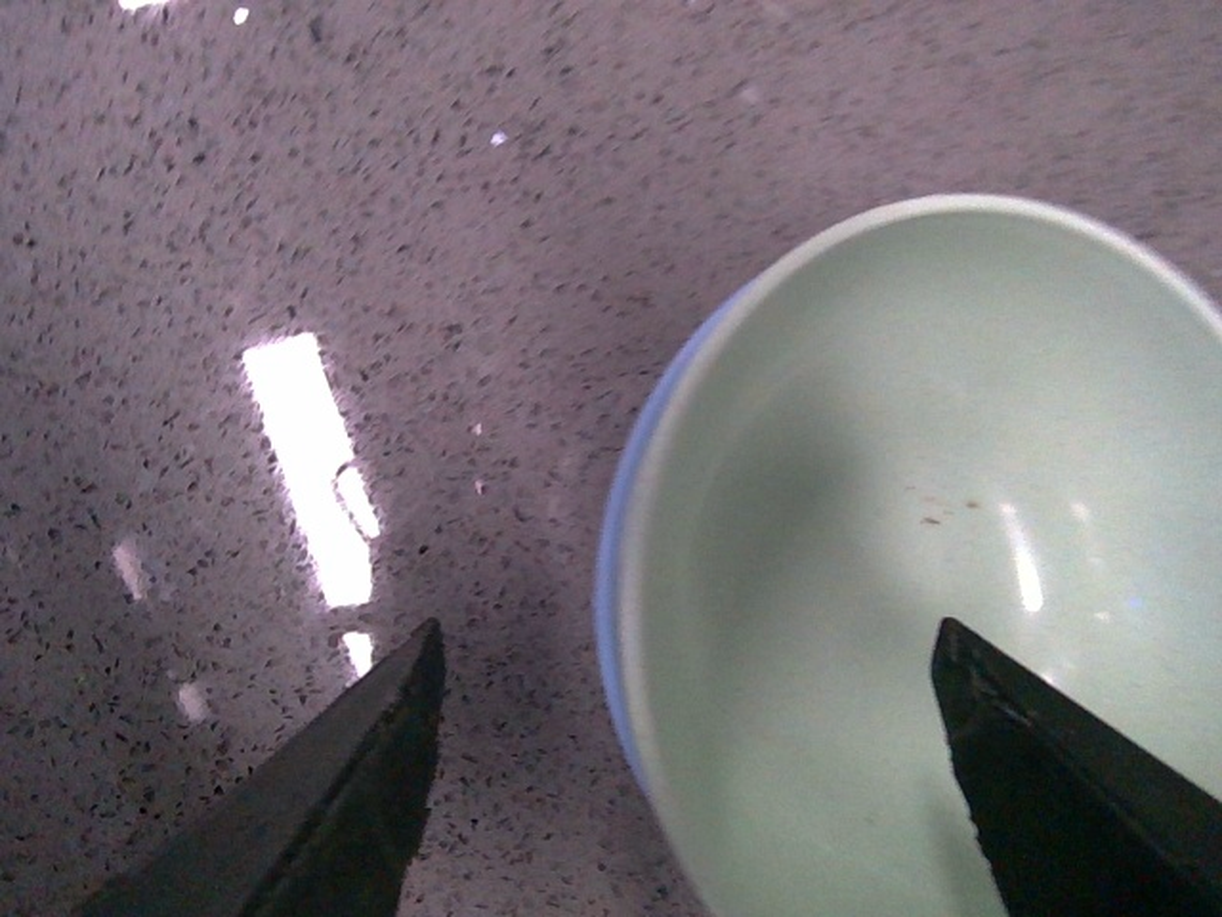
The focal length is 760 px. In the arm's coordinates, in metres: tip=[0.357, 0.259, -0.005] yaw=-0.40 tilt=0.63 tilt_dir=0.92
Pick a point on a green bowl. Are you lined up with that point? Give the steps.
Green bowl: at (951, 411)
Going straight down, the gripper lands at: (656, 630)
Error right in the image ≈ 0.077 m
Error up in the image ≈ 0.041 m
Image right, in the arm's axes = (cos(yaw), sin(yaw)) = (cos(-0.40), sin(-0.40)) = (0.921, -0.389)
Image up, in the arm's axes = (-sin(yaw), cos(yaw)) = (0.389, 0.921)
Move = error right × image right + error up × image up = 0.077 × (0.921, -0.389) + 0.041 × (0.389, 0.921) = (0.087, 0.008) m
Target = tip + move = (0.357, 0.259) + (0.087, 0.008) = (0.444, 0.267) m
Distance to move = √(0.087² + 0.008²) = 0.087 m
Lined up (within 0.02 m)? 0.087 ≥ 0.02, so no
